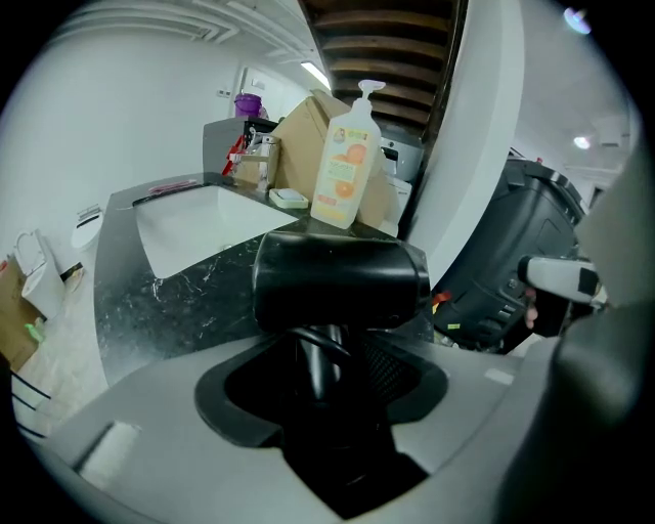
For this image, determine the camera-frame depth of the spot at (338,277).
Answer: 82 mm, roughly.
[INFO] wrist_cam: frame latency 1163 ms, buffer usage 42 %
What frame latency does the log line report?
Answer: The reported frame latency is 1163 ms.
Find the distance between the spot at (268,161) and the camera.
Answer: The camera is 396 mm from the spot at (268,161).
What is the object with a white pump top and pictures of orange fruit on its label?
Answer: A pump bottle
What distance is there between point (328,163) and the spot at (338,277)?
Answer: Approximately 278 mm.
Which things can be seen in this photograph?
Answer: A sink set in a dark marbled counter, a pump bottle, cardboard, a purple bucket and a black cylindrical object are visible.
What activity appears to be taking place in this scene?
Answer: Handling a black object beside a sink
